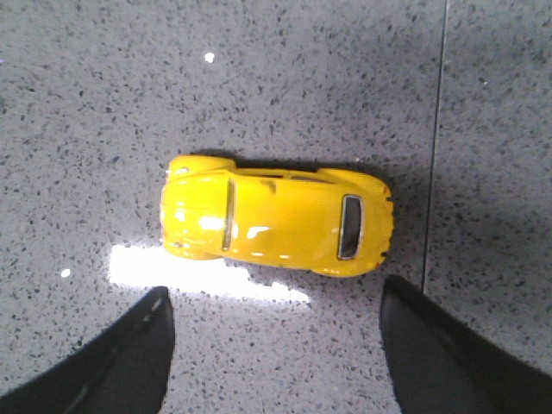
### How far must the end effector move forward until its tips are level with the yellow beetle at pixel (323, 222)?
57 mm

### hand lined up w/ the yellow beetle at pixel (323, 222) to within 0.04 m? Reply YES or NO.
YES

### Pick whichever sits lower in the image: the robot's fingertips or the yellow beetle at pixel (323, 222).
the robot's fingertips

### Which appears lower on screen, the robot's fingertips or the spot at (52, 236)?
the robot's fingertips

